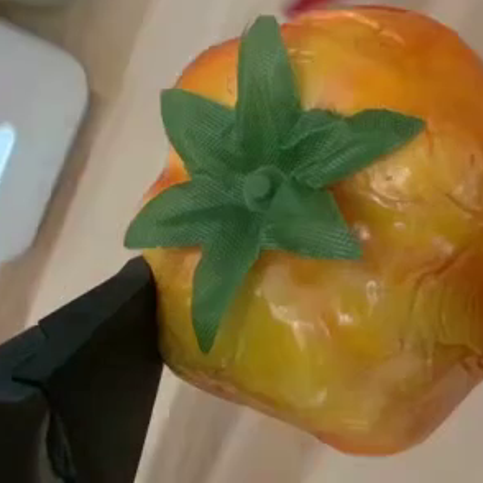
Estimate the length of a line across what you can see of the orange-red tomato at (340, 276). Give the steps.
Physical span ~ 6.6 cm
Edge pixels: (260, 409), (475, 56)
Apparent span = sqrt((475 - 260)**2 + (409 - 56)**2) = 413 px
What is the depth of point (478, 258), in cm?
7.7
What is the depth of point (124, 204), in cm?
27.9
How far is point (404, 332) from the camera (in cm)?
7.5
